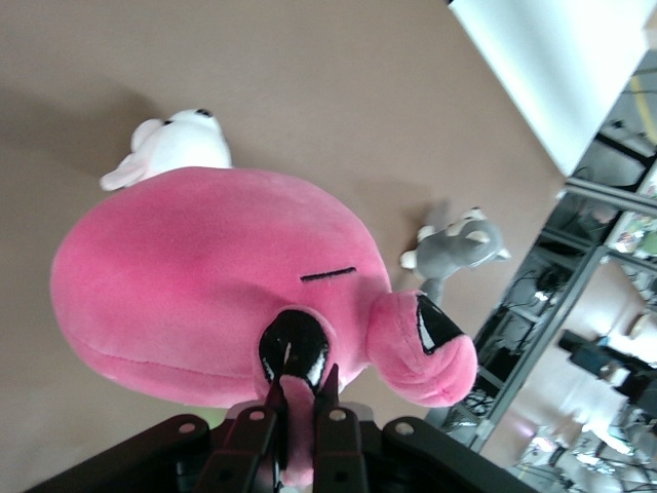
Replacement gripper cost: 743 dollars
I'd like to know how much farther the spot at <432, 106> is than the spot at <331, 57> from where the camera is. -> 158 millimetres
Please report the distance between the lens and the pink toy near <237, 298>. -> 167 millimetres
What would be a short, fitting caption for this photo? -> Robot gripper with plush toys
How far are the spot at <432, 106> and the spot at <54, 147> from each other? -> 630 millimetres
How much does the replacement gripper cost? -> The replacement gripper costs 743 dollars.
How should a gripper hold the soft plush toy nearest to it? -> Gently, without squeezing hard
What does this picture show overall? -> A black gripper is at a large pink plush toy, with a white plush toy and a gray one nearby on a plain tan surface.
